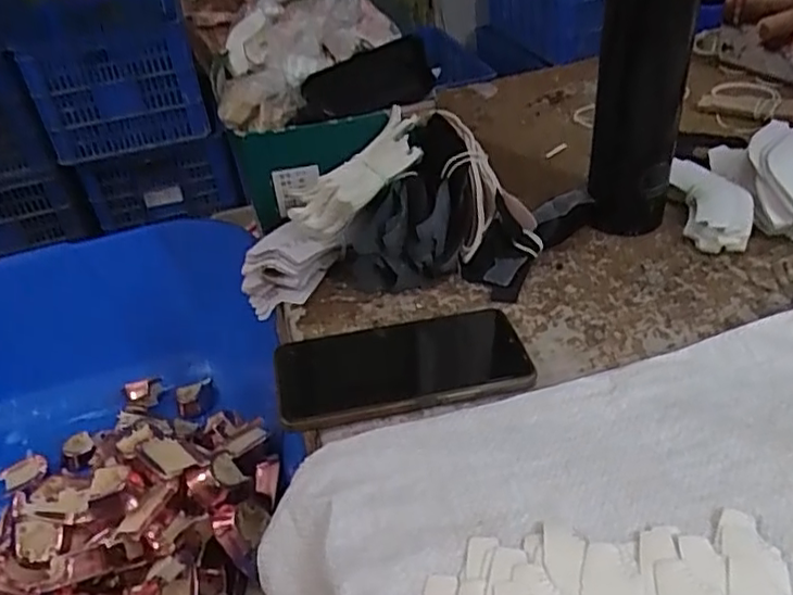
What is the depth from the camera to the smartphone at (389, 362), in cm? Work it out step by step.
Edge pixels: (276, 393), (525, 348)
Real span across the view ≈ 16.5 cm
Apparent span = √((525 − 276)² + (393 − 348)²) = 253 px
Focal length ≈ 670 px
Distance from the camera = focal length × real span / apparent span = 670 × 16.5 / 253 = 43.7 cm
